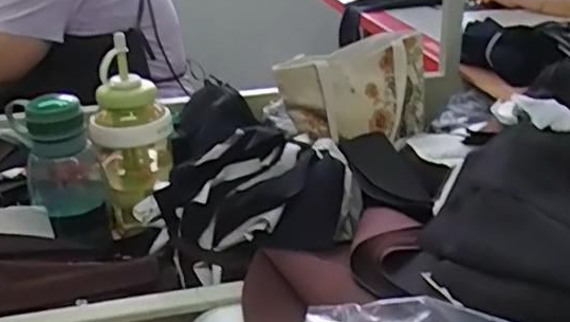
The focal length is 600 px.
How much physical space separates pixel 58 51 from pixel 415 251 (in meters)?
1.023

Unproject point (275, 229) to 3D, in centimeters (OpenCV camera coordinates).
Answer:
(-1.0, 6.8, 60.0)

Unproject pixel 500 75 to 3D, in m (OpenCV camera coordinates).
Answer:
(0.395, -0.156, 1.097)

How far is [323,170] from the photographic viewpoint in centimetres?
65.0

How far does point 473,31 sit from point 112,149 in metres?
0.735

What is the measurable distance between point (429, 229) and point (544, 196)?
4.46 inches

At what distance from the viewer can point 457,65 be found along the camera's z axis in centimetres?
114.8

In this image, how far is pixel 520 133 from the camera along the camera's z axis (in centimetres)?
68.3

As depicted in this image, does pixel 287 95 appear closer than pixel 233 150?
No

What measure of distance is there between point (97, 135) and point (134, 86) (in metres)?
0.083

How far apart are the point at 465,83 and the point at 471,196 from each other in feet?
1.957

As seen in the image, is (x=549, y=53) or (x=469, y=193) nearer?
(x=469, y=193)

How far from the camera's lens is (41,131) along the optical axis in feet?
2.277

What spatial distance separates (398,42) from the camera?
956 millimetres

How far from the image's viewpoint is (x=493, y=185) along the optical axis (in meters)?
0.595

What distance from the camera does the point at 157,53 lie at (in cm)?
138.7

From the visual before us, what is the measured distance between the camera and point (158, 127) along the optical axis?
801 mm

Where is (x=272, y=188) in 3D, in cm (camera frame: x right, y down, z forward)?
(-1.4, 2.9, 64.4)

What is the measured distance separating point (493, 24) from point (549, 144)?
1.895 feet

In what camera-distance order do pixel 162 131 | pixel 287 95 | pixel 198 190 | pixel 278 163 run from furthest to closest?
pixel 287 95
pixel 162 131
pixel 278 163
pixel 198 190

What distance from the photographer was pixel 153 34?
1421 mm

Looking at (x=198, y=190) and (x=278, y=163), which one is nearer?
(x=198, y=190)

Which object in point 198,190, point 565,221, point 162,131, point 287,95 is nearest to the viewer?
point 565,221
